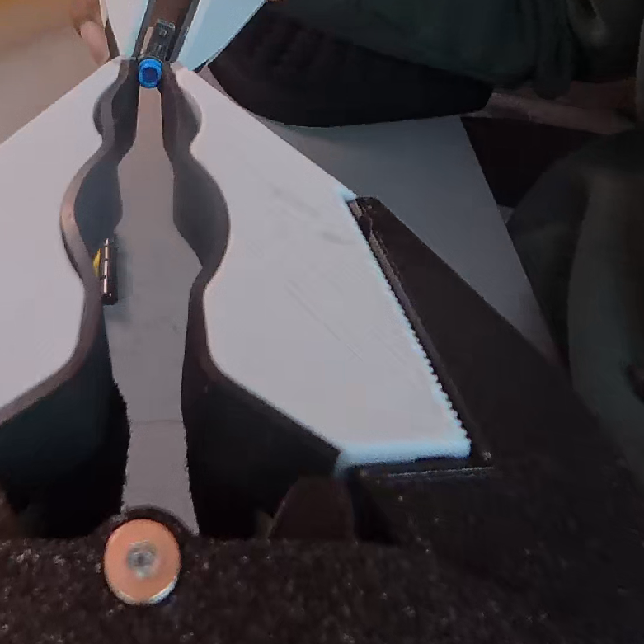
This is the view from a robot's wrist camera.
Measured from the camera, the closer of the point at <611, 258> and the point at <101, 485> is the point at <101, 485>.
Between the point at <237, 73> and the point at <121, 294>, the object deeper in the scene is the point at <237, 73>.
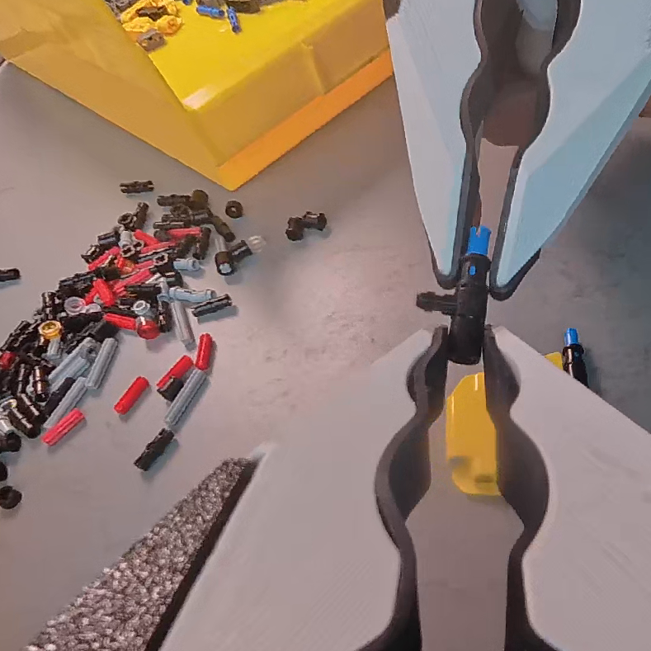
Measured from the camera, the closer of the point at <403, 458> and the point at <160, 218> is the point at <403, 458>.
Between the point at <225, 493> and the point at <411, 265>, the object deeper in the scene is the point at <411, 265>.
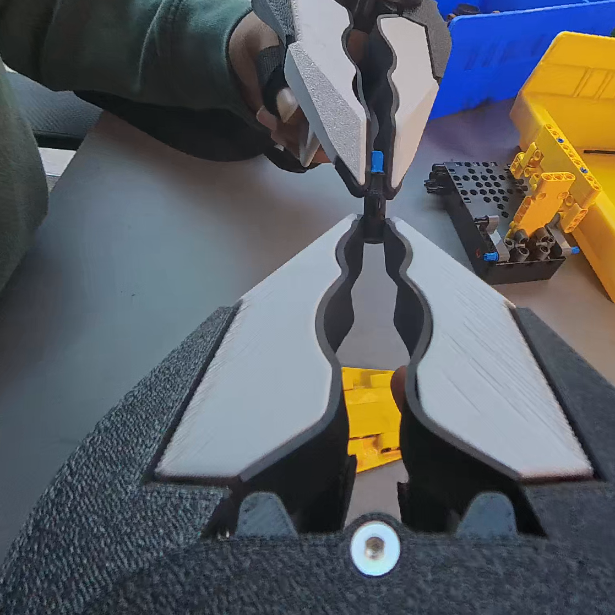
Measured from the camera, the closer of the point at <344, 303> and the point at <163, 5> is the point at <344, 303>.
Between the point at <91, 59> and the point at <422, 418>, the object deeper in the scene is the point at <91, 59>.
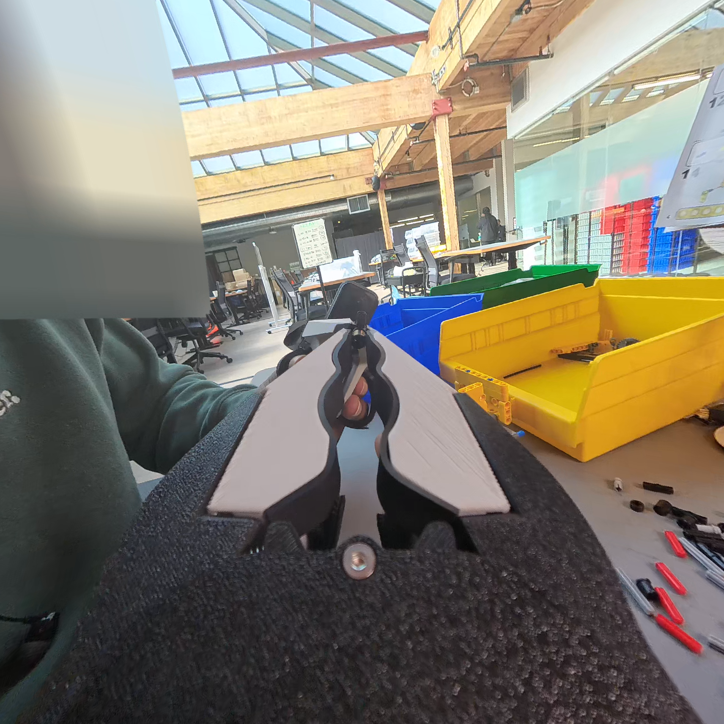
Measured from the camera, the closer of the point at <615, 216> and the point at <95, 381> is the point at <95, 381>.
Between the point at <82, 419> and the point at <325, 494>, the object deeper in the scene is the point at <82, 419>.
